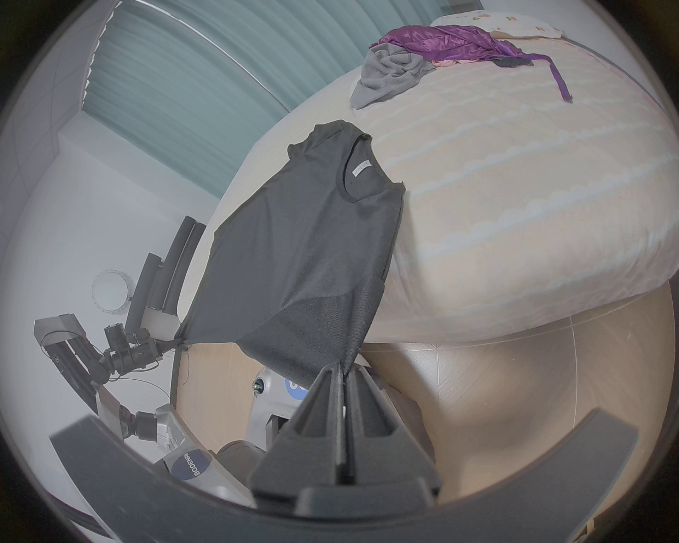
What's the z-distance of pixel (492, 181) from the camera (centimeters)? Roughly is fine. Answer in JSON. -> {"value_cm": 14}
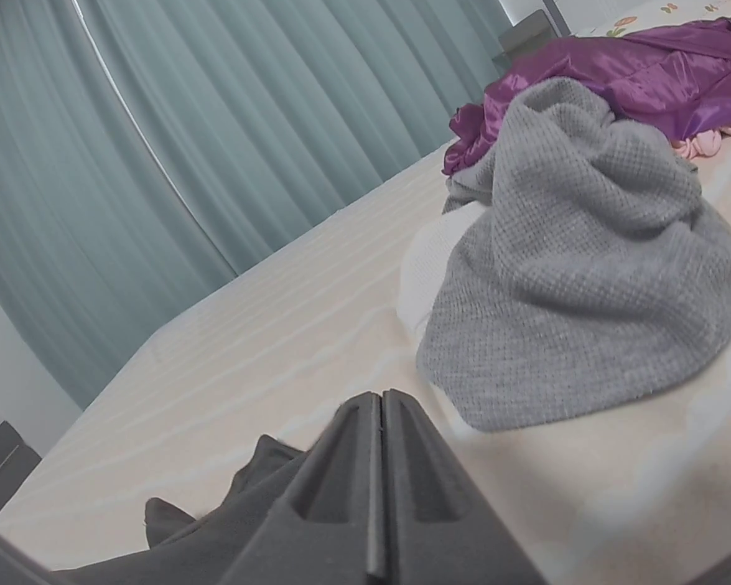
What's the z-distance of pixel (453, 320) from the camera (centimeters)? Roughly is fine. Answer in JSON. -> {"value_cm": 17}
